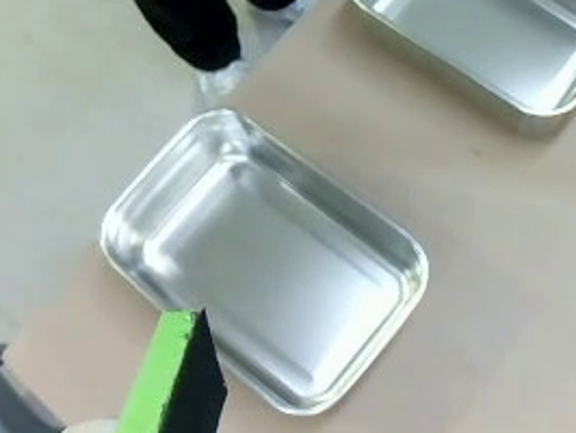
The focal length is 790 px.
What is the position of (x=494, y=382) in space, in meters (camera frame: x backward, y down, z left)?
(-0.484, 0.108, -0.129)

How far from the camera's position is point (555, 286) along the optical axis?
0.497m

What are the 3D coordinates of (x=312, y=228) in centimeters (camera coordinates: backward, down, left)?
(-52.8, 0.8, -1.6)

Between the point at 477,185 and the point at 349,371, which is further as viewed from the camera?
the point at 477,185

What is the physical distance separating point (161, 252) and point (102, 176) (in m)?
1.105

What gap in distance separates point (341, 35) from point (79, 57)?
1242 mm

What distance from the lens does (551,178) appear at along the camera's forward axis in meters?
0.521

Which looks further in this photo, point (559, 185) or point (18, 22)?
point (18, 22)

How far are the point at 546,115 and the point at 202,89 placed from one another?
120.9cm

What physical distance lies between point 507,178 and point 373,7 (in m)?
0.160

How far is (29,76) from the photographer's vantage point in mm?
1692

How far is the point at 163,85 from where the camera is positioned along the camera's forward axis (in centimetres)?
163.8

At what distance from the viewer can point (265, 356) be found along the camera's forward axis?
0.506 meters

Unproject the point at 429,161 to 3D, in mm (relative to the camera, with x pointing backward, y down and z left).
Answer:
(-536, -37, -98)

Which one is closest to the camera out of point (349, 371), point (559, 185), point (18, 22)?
point (349, 371)

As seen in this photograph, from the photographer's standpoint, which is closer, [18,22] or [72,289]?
[72,289]

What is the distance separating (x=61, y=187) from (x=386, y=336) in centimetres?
126.2

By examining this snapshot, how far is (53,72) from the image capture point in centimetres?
168.6

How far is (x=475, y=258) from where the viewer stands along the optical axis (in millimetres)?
510

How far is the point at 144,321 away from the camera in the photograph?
1.731ft

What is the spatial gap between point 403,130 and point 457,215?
0.072 m

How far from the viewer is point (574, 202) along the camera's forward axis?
513 millimetres

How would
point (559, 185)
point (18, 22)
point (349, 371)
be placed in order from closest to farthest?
point (349, 371) → point (559, 185) → point (18, 22)
